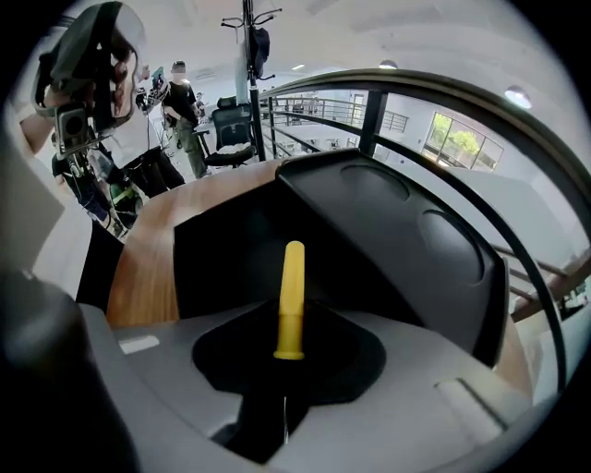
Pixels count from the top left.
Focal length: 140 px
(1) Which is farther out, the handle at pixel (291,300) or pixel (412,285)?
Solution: the handle at pixel (291,300)
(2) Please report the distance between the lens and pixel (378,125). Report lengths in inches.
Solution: around 15.1 in
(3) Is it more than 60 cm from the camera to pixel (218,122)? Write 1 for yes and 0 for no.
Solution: 1
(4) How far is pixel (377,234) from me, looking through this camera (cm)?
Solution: around 9.8 cm
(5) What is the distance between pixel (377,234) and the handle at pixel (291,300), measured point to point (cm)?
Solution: around 8.3 cm
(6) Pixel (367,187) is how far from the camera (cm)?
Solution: around 13.9 cm
